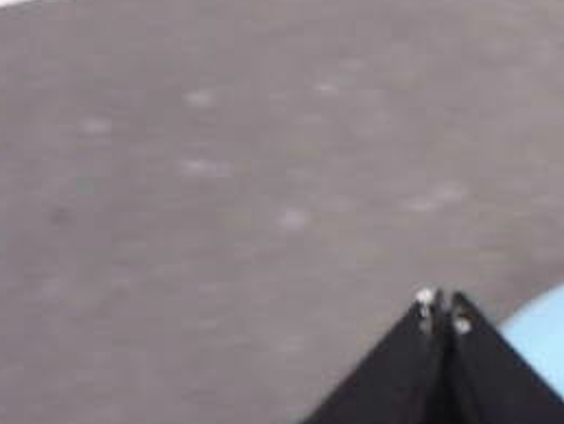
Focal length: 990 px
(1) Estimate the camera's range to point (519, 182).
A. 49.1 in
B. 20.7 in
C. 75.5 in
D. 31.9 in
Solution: B
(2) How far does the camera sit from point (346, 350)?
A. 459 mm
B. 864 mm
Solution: A
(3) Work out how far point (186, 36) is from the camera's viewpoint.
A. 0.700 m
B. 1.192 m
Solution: A
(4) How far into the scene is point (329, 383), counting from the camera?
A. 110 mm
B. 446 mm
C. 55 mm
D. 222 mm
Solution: B
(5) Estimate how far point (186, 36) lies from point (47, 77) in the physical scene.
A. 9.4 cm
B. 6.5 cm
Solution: A
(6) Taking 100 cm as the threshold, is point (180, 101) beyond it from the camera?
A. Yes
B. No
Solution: B
